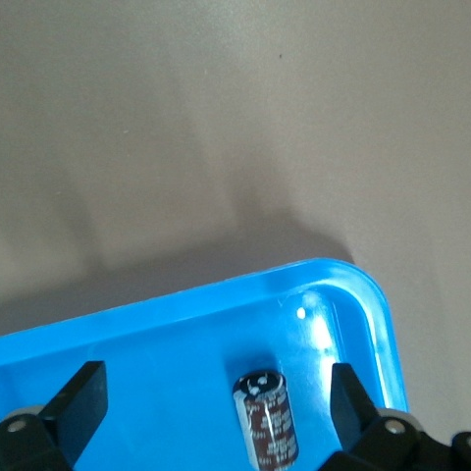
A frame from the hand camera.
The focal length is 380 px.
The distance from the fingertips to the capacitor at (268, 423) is 5.4 centimetres.
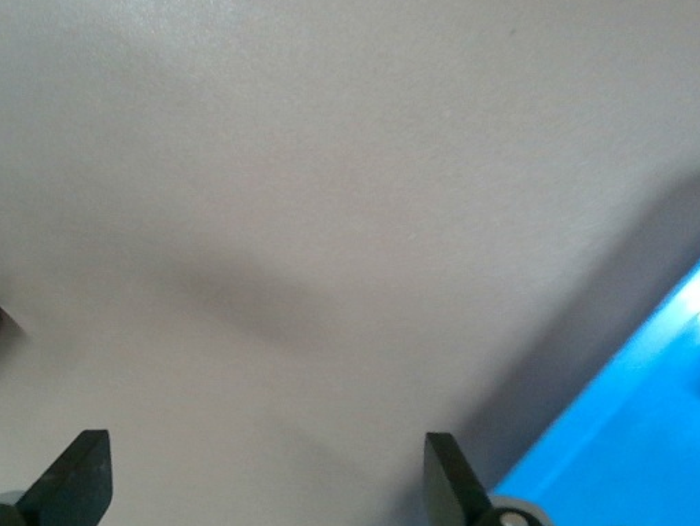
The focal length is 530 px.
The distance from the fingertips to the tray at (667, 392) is 18.2 centimetres.
